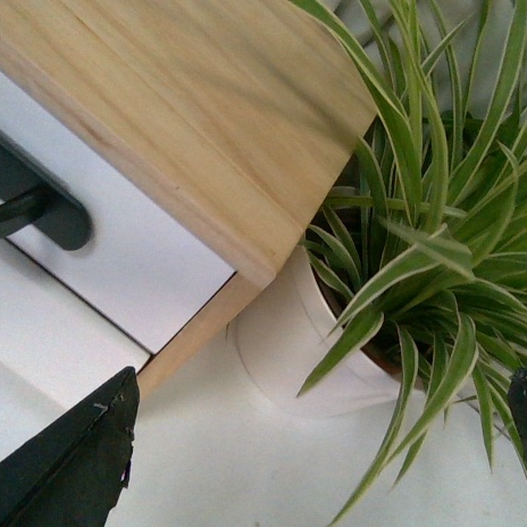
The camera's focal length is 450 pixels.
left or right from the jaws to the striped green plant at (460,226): right
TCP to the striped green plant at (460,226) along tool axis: 16.4 centimetres
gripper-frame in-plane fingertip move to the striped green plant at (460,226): 9.6 centimetres right / 3.5 centimetres down
